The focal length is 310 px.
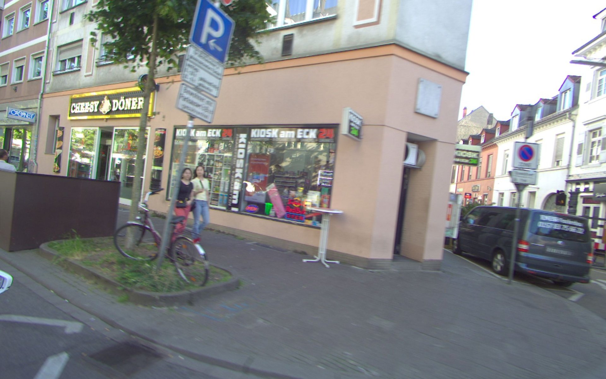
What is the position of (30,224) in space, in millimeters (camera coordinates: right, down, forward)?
(-4561, 416, 5191)

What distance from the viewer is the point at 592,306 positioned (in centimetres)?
670

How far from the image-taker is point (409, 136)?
7010 mm

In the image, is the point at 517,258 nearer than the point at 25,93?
Yes

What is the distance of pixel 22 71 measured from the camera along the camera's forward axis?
1706 cm

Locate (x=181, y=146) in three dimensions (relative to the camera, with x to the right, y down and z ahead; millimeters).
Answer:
(-3829, -1563, 9728)

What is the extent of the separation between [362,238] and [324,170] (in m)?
6.16

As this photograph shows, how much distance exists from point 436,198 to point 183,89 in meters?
5.75

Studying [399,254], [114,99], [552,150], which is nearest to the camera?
[399,254]

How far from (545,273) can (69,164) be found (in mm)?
17427

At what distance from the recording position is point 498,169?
29.8 meters

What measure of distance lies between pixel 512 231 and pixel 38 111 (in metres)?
20.2

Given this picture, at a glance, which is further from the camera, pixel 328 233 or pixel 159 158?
pixel 159 158

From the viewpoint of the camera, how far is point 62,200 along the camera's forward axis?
18.2 ft

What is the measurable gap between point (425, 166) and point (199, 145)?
20.9ft

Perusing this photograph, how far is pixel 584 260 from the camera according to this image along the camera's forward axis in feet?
25.5

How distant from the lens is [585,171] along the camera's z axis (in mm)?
18797

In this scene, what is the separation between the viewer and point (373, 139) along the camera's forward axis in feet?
21.3

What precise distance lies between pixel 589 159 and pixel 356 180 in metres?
20.3

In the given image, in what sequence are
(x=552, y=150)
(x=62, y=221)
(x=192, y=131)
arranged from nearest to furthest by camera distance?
1. (x=62, y=221)
2. (x=192, y=131)
3. (x=552, y=150)

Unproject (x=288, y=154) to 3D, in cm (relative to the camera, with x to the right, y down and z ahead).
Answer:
(-67, -175, 1298)

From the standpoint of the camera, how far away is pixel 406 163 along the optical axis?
719cm

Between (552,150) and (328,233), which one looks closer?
(328,233)
